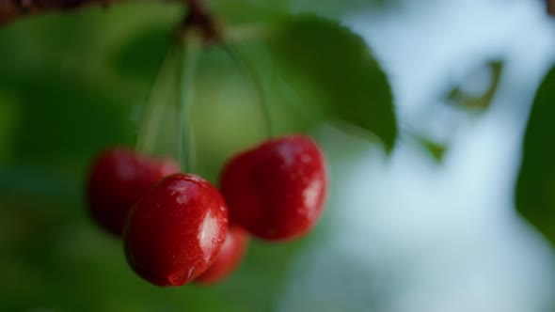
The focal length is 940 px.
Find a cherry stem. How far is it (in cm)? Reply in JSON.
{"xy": [186, 99], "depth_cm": 20.3}
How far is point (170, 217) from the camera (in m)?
0.170
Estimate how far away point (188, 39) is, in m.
0.214
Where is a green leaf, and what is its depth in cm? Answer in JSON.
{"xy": [335, 74], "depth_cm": 20.8}
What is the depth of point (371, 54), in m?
0.201
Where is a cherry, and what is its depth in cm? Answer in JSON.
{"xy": [176, 230], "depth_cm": 16.9}
